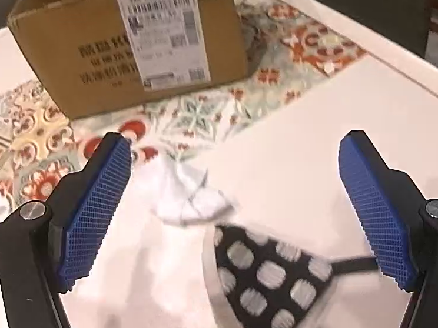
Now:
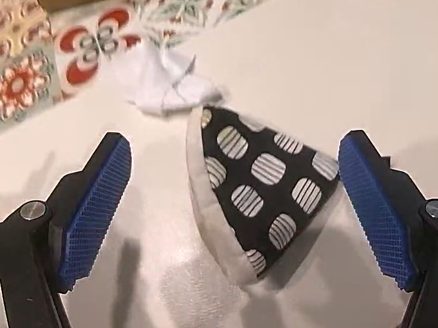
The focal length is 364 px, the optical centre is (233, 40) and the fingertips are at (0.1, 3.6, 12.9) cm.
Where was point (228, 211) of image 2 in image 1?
[237, 311]
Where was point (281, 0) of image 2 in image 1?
[284, 112]
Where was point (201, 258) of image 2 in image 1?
out of view
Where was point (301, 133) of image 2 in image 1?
[299, 241]
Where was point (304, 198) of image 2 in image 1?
[301, 297]
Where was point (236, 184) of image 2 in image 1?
[244, 288]
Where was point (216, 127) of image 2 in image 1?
[226, 244]
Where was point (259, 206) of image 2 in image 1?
[263, 306]
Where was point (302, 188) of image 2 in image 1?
[299, 288]
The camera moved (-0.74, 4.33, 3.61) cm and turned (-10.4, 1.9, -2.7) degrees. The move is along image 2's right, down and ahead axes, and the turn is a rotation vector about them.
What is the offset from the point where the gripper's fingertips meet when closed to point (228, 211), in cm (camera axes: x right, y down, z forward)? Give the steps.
Match in image 1: (237, 311)
Lens distortion: significant, but it mostly cancels in the depth
Without the rotation = (237, 311) rotated by (10.4, -1.9, 2.7) degrees = (215, 219)
Disparity in x = 215 − 228 = -13 px
Pixels from centre = 215 − 233 = -18 px
Depth = (focal length × move right − pixels from centre × move ahead) / disparity = (364 × (-0.74) − (-18) × 3.61) / (-13) = (-269.36 − (-64.98)) / (-13) = -204.38 / (-13) = 15.7 cm
Right of the camera ≈ -0.3 cm
Down from the camera ≈ 8.0 cm
From the fingertips = (right, down, depth) − fingertips = (-0.3, 8.0, 15.7) − (0.1, 3.6, 12.9) = (-0.4, 4.4, 2.8) cm
Between the fingers? no
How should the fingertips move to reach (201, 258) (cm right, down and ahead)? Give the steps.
Match in image 1: out of view, so can't triangulate
Estimated depth ≈ 17.6 cm
Right of the camera ≈ -1.8 cm
Down from the camera ≈ 12.2 cm
From the fingertips = (right, down, depth) − fingertips = (-1.8, 12.2, 17.6) − (0.1, 3.6, 12.9) = (-1.9, 8.6, 4.7) cm
Between the fingers? no
